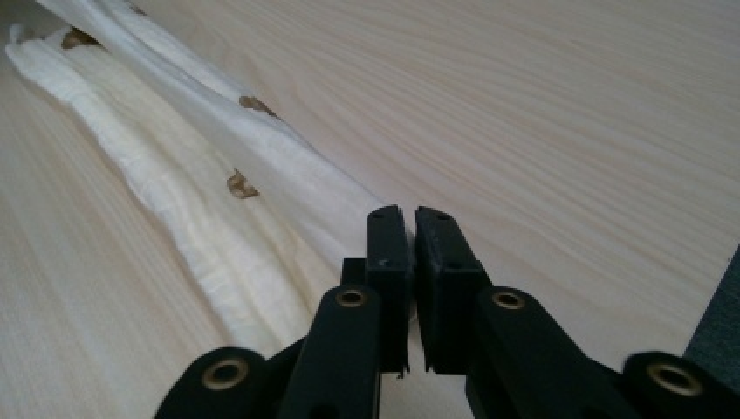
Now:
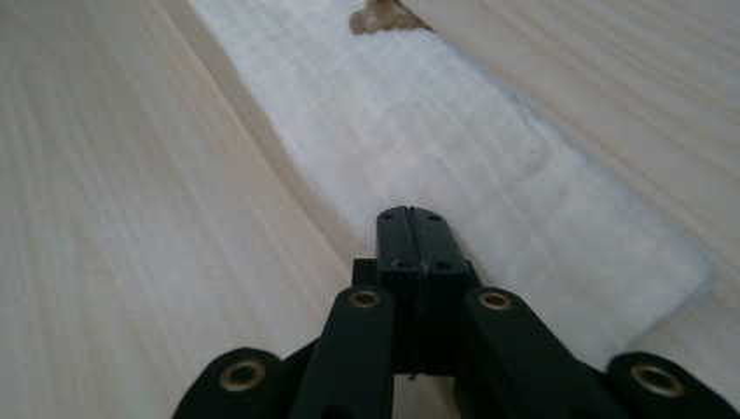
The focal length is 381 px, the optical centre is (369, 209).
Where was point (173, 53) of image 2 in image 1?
[49, 162]
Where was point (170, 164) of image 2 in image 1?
[33, 261]
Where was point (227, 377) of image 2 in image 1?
on the gripper
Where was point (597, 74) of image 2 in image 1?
[392, 167]
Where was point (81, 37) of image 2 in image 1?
out of view
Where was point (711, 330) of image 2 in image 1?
hidden
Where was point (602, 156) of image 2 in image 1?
hidden
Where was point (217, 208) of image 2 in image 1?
[74, 296]
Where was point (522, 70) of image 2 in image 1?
[338, 167]
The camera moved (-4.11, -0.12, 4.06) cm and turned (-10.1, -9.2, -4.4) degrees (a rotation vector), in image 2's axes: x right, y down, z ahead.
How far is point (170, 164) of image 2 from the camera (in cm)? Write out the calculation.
In image 1: (33, 261)
Lens distortion: small
With the camera's turn undone = (33, 261) rotated by (10.1, 9.2, 4.4) degrees = (129, 171)
Parallax in x = 129 - 170 = -41 px
Pixels from centre = 129 - 369 = -240 px
Depth = (focal length · move right - pixels from centre · move ahead) / parallax = (381 · (-4.11) - (-240) · 4.06) / (-41) = (-1565.91 - (-974.4)) / (-41) = -591.51 / (-41) = 14.4 cm
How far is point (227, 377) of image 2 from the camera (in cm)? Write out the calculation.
In image 1: it moves with the camera, so can't triangulate
Depth ≈ 5.5 cm
